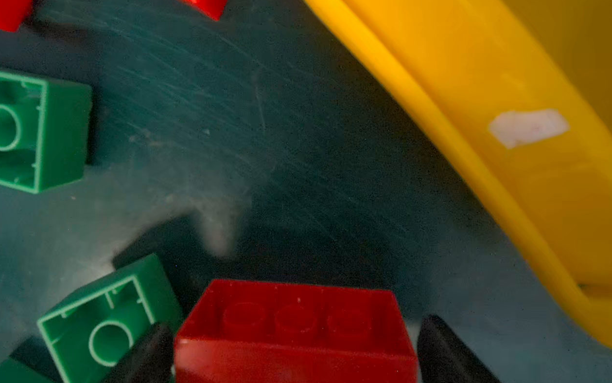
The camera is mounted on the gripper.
what is distance of the adjoining green brick near column 103, row 332 to the camera
1: 57 millimetres
2: 101 millimetres
=> 2
what is distance of the point at column 117, row 206 to the camera
1: 118 millimetres
2: 184 millimetres
=> 1
what is distance of the yellow container near column 472, row 33 to the camera
1: 33 millimetres
2: 61 millimetres
=> 2
what is distance of the point at column 512, row 370 to the camera
1: 59 millimetres
2: 124 millimetres
3: 261 millimetres
4: 547 millimetres
=> 2
what is distance of the point at column 25, row 353 to the camera
1: 271 millimetres
2: 131 millimetres
=> 2
